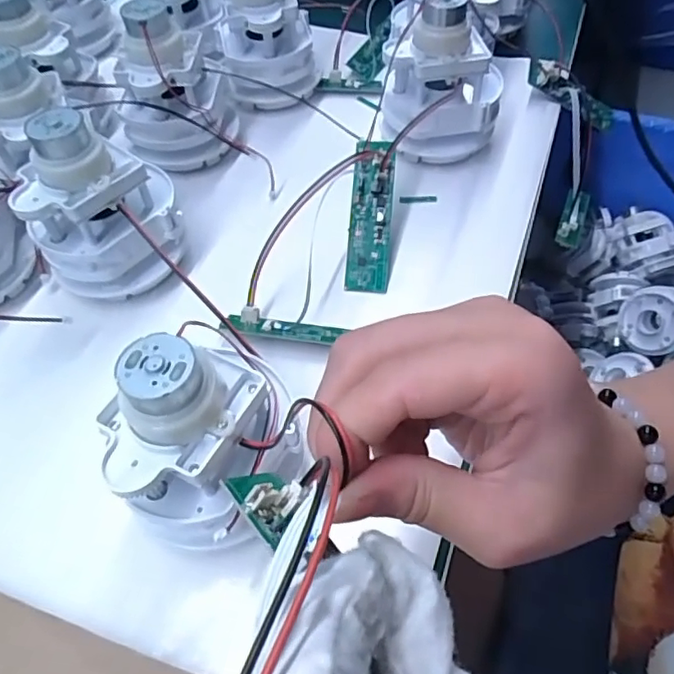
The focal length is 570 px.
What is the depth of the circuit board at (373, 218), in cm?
29.9
